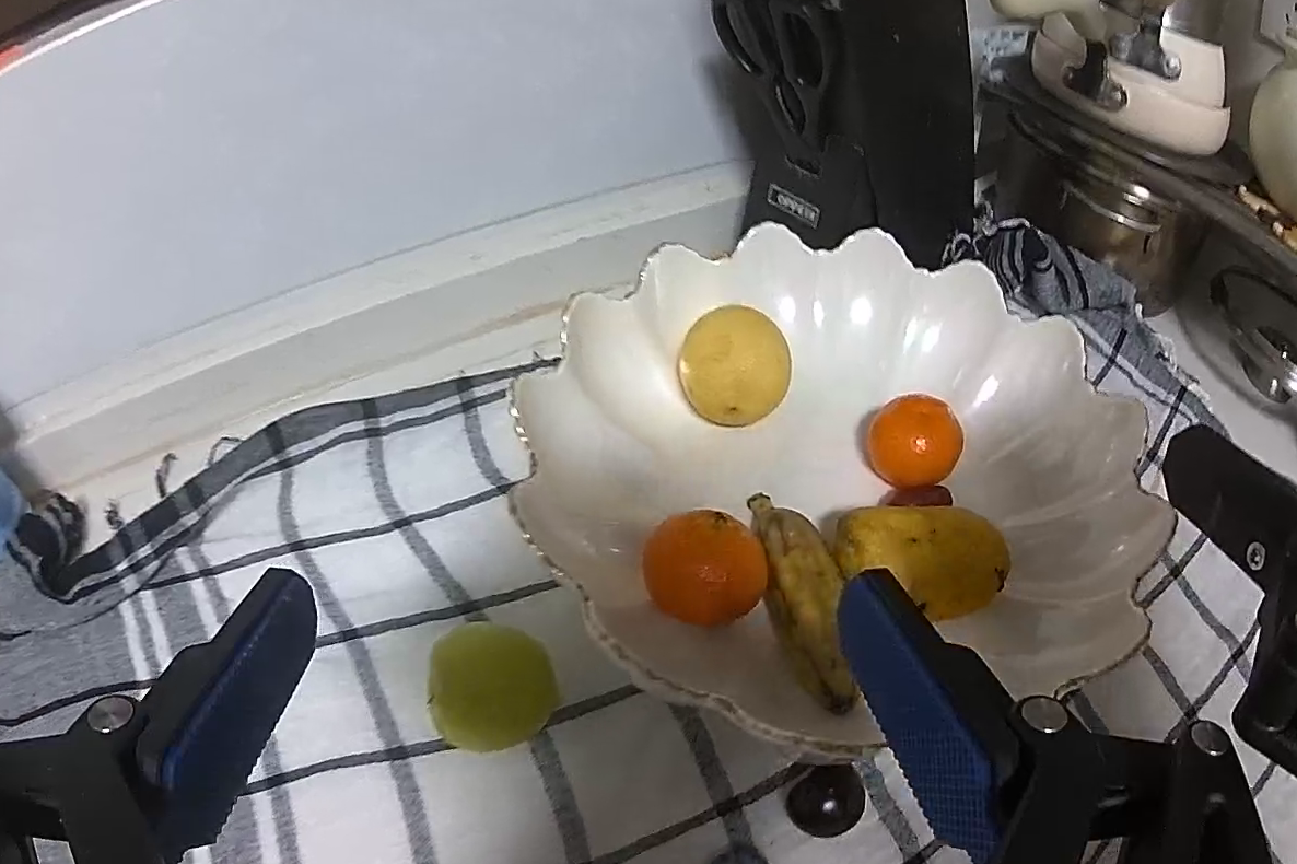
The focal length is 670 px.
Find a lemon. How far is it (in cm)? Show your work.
Position in the image: (735, 364)
Edges: (734, 304), (734, 427)
Apparent size = 427 - 304 = 123 px
Physical size: about 5.9 cm
Distance = focal length * physical size / apparent size = 670 * 5.9 / 123 = 32.1 cm
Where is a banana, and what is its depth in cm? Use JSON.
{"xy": [804, 608], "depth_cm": 22.9}
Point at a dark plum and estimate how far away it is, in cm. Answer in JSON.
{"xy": [826, 796], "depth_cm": 18.5}
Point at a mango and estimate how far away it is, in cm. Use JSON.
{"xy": [924, 561], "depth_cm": 22.4}
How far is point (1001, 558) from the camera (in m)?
0.224
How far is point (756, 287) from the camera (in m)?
0.354
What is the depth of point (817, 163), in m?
0.354
